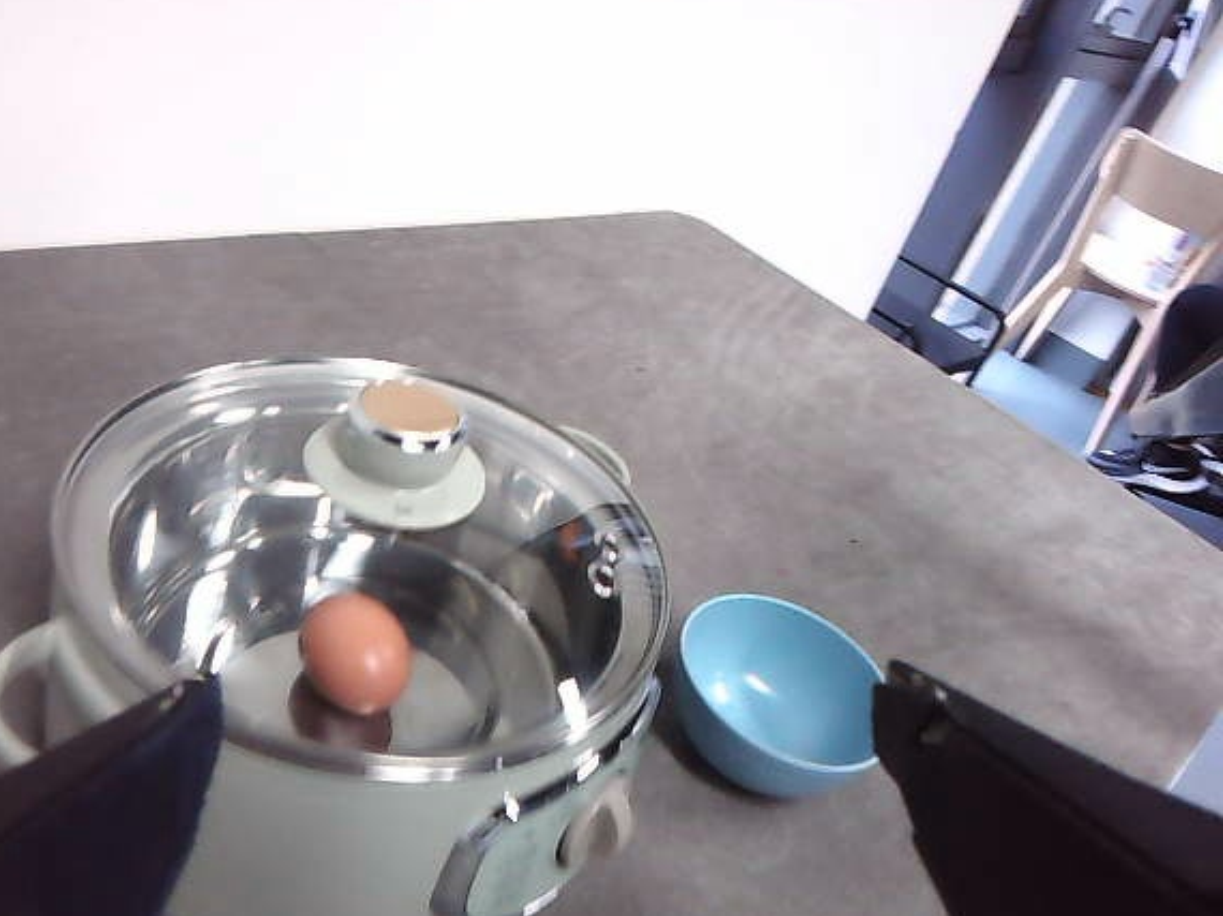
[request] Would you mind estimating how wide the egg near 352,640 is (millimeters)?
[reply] That'd be about 45 mm.
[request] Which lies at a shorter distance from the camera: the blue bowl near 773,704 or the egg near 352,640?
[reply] Pretty sure it's the egg.
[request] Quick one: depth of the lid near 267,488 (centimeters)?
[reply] 44.9 cm or so.
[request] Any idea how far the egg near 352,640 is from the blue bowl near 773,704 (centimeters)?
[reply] They're about 25.0 cm apart.
